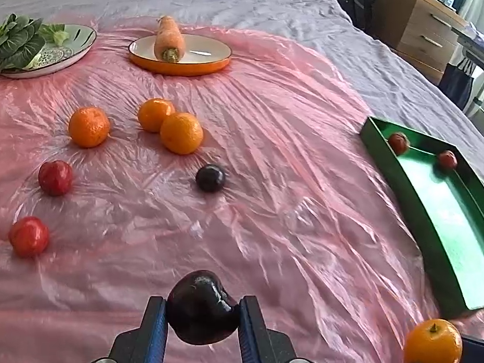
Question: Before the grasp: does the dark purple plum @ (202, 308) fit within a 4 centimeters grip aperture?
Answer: Yes.

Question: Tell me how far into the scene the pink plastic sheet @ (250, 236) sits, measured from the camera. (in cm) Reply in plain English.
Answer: The depth of the pink plastic sheet @ (250, 236) is 26.0 centimeters.

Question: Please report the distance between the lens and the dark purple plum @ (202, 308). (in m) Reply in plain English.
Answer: The range from the camera to the dark purple plum @ (202, 308) is 0.111 meters.

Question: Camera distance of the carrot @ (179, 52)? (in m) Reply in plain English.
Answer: The distance from the camera to the carrot @ (179, 52) is 0.431 meters.

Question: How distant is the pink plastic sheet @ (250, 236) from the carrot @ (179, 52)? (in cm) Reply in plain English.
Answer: The pink plastic sheet @ (250, 236) lies at a distance from the carrot @ (179, 52) of about 32.6 centimeters.

